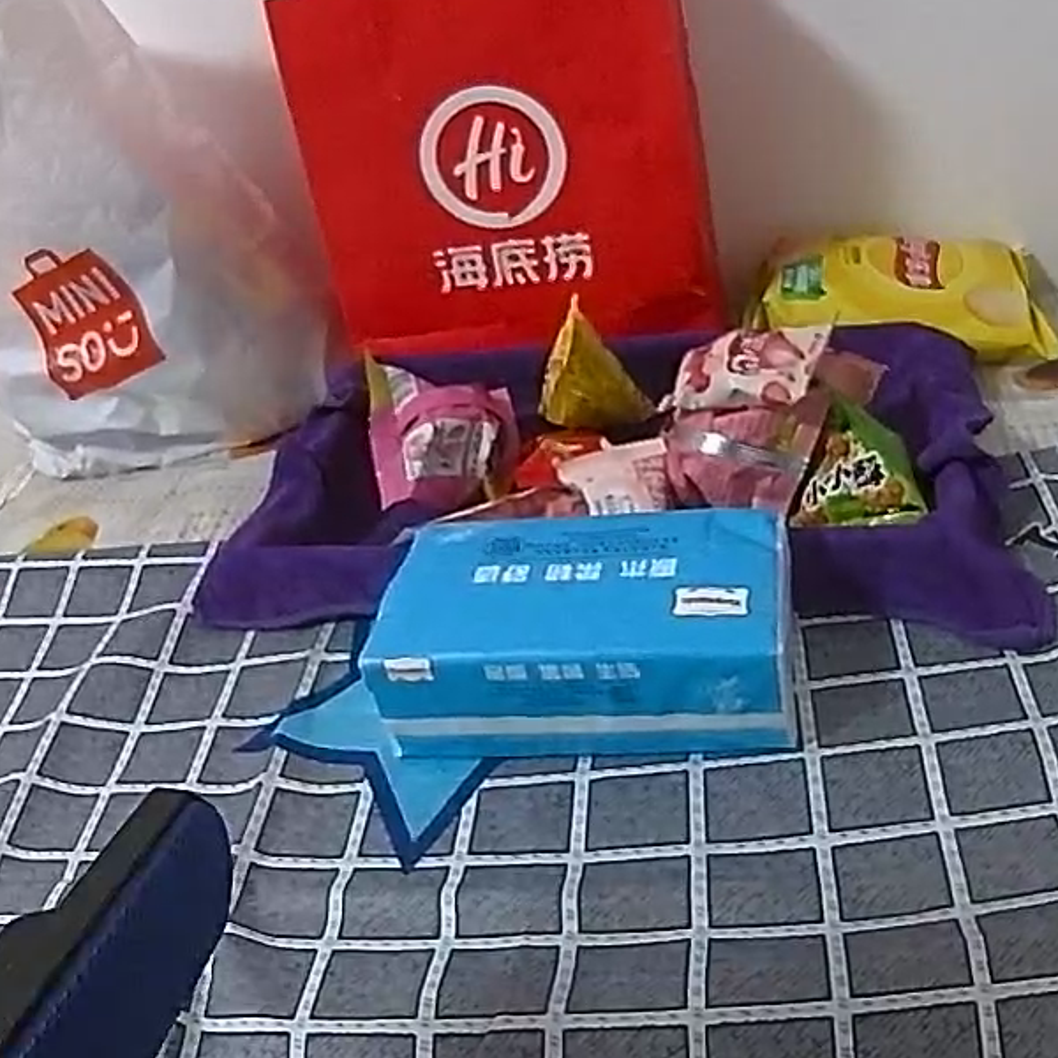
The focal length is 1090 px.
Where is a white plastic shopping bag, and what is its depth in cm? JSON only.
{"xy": [108, 270], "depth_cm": 57.8}
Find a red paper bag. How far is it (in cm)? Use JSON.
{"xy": [491, 104], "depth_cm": 56.8}
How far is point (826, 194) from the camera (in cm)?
69.5
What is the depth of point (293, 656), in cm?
47.4
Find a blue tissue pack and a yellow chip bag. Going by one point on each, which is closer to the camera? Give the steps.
Blue tissue pack: pixel (588, 630), depth ≈ 38.3 cm
Yellow chip bag: pixel (970, 295), depth ≈ 63.2 cm
Comparison: 38.3 < 63.2
Closer to the camera: blue tissue pack
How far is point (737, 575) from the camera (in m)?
0.395
